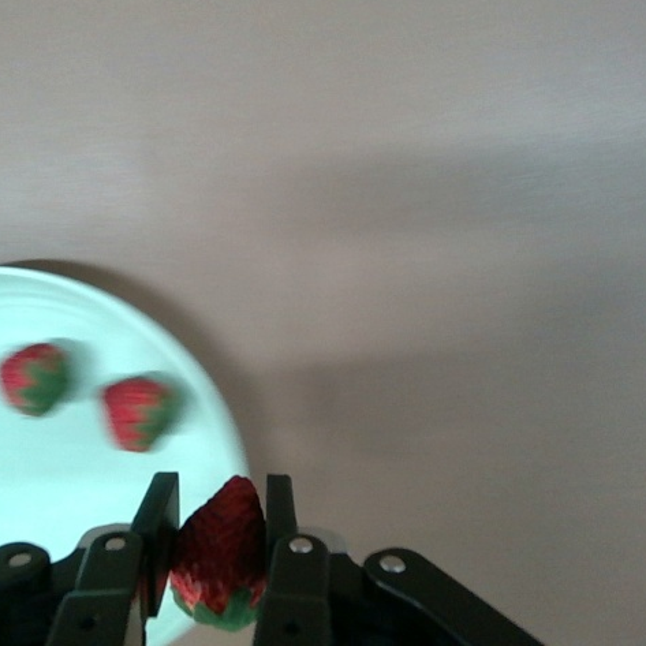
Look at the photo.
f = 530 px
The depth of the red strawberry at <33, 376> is 21 cm.
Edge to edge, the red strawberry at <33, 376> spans 3 cm.
